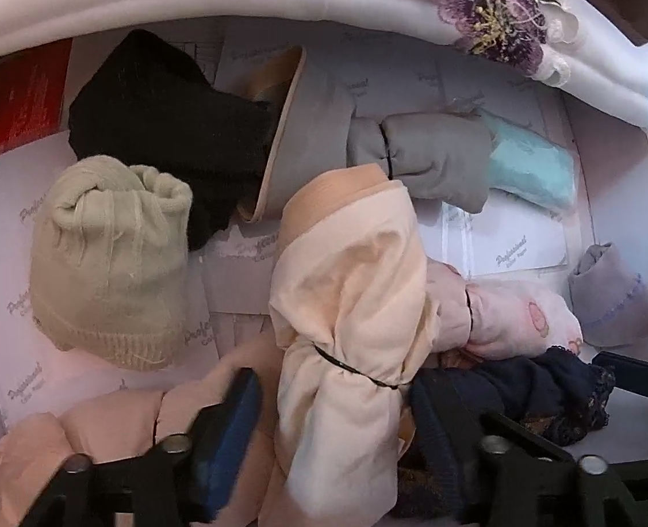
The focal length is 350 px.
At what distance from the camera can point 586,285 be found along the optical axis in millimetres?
240

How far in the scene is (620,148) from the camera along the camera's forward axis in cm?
22.7

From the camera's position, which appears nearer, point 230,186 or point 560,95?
point 230,186

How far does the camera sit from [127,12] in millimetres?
73

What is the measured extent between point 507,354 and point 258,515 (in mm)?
159

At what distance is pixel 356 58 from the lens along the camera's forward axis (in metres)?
0.209

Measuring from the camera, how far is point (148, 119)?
0.399 feet

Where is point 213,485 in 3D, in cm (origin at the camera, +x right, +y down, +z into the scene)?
(-2.6, 5.1, 6.7)

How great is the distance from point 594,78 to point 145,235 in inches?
8.66

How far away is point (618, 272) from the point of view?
216 mm

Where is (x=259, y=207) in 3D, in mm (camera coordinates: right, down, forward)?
(-28, -25, 153)

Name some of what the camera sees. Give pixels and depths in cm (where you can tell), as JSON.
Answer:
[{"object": "black band", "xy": [354, 371]}, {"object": "olive knit roll", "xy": [112, 259], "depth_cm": 10.0}]

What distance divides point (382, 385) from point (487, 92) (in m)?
0.249

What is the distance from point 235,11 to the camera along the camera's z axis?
3.43 inches

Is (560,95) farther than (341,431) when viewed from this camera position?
Yes

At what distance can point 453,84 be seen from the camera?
232 millimetres

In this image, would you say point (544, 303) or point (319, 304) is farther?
point (544, 303)

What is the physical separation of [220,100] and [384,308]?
0.102 meters
